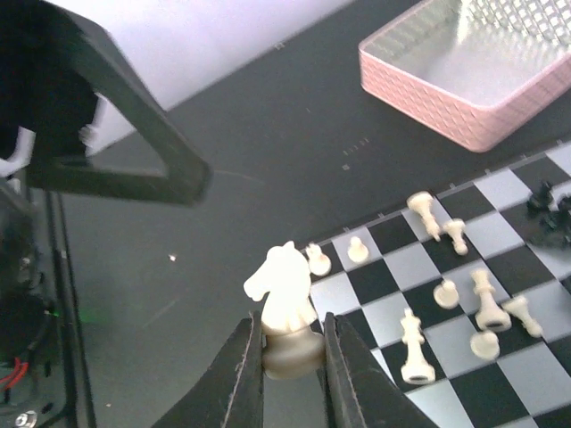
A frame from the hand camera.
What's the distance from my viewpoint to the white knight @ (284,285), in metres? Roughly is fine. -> 0.09 metres.
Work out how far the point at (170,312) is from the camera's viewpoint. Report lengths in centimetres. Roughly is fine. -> 32 centimetres.
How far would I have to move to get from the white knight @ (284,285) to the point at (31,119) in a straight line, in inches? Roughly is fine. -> 5 inches.
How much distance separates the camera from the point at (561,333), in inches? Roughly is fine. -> 8 inches.
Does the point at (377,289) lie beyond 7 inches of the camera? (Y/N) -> Y.
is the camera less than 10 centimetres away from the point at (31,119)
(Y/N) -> N.
